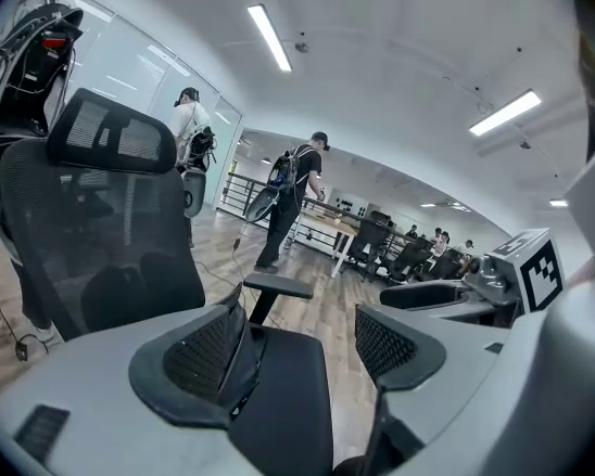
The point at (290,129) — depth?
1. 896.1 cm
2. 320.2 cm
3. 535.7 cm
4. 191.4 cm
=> 2
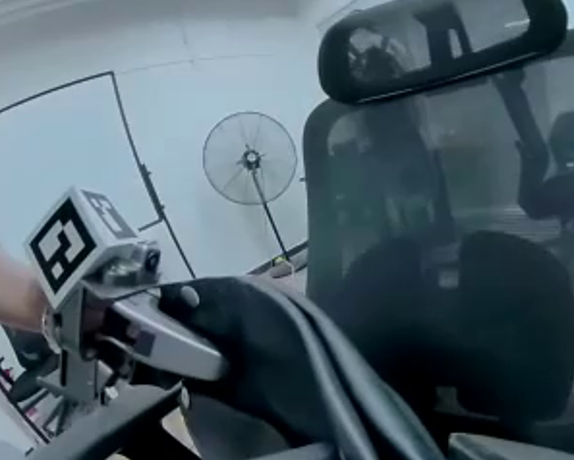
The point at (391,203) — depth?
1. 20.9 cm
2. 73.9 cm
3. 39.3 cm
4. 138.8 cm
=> 3
